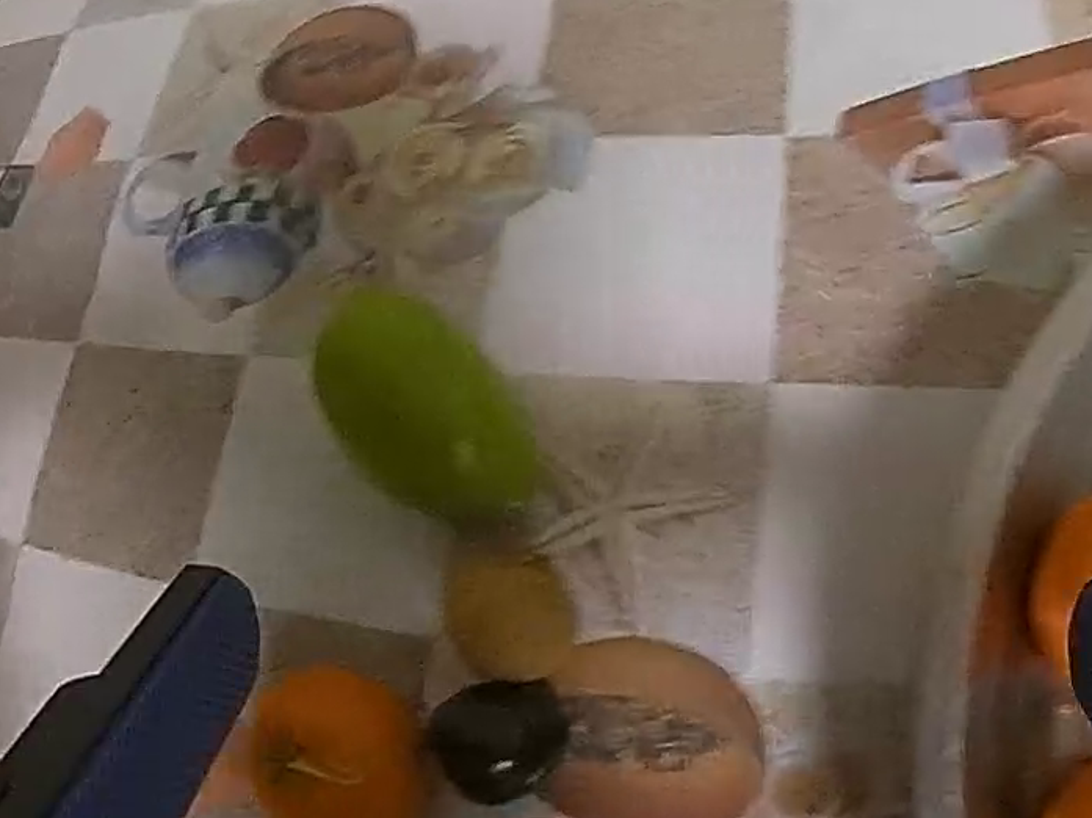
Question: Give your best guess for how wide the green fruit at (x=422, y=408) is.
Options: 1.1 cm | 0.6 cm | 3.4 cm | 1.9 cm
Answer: 3.4 cm

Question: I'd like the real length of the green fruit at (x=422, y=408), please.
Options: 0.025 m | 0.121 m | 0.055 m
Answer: 0.055 m

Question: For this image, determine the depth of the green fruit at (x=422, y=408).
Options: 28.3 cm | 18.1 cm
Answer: 18.1 cm

